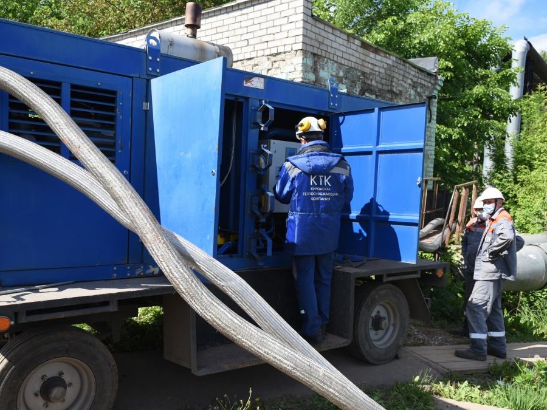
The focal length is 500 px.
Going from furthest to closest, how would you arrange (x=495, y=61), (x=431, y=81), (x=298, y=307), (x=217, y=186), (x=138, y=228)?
(x=495, y=61) > (x=431, y=81) > (x=298, y=307) > (x=217, y=186) > (x=138, y=228)

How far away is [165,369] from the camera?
4949mm

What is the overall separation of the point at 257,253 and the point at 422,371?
7.27 feet

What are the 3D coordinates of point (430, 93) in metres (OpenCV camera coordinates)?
(3.64, -2.60, 12.01)

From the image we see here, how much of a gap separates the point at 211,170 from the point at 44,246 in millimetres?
1385

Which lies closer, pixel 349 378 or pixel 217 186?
pixel 217 186

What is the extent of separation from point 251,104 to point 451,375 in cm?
348

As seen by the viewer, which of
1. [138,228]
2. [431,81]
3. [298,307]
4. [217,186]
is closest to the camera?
[138,228]

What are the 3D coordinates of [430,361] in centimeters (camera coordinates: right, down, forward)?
(173, 174, 571)

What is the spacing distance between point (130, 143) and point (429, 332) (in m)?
4.94

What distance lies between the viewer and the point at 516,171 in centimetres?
1503

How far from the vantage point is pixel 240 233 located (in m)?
4.69

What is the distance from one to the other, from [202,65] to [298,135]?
1332 millimetres

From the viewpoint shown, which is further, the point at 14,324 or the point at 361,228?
the point at 361,228

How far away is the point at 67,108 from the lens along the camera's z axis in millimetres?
3794

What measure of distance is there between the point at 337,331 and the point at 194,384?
1500 mm

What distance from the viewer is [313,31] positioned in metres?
8.08

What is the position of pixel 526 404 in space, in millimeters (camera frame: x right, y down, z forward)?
(2231, 1773, 4614)

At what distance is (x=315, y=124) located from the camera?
4742 mm

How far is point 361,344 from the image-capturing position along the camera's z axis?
209 inches

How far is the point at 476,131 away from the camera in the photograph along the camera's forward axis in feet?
50.5

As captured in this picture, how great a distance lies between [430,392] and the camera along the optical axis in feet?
15.2

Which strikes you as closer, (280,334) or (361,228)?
(280,334)
